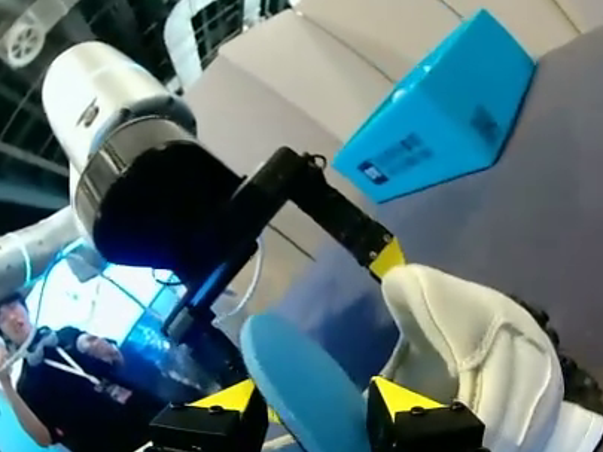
The spot at pixel (52, 293) further away than the spot at pixel (186, 427)? Yes or no? Yes.
Which has the larger distance to the camera, the spot at pixel (536, 382) or the spot at pixel (530, 247)? spot at pixel (530, 247)
For this image, determine the depth of the spot at pixel (518, 194). In inches, please. Digits only. 10.2
Determine whether the spot at pixel (356, 210) is positioned at a distance of less than 3 in from the camera. Yes or no? No.
So how far away from us is the spot at pixel (261, 122) in this picture? In inches, please. Digits only. 72.2
What's the spatial distance between the spot at pixel (530, 247) and the spot at pixel (186, 427)? In inches, please. Digits only. 10.1
Distance of the spot at pixel (261, 122) relative to the spot at pixel (52, 293)? In inches, please. Digits only. 63.1
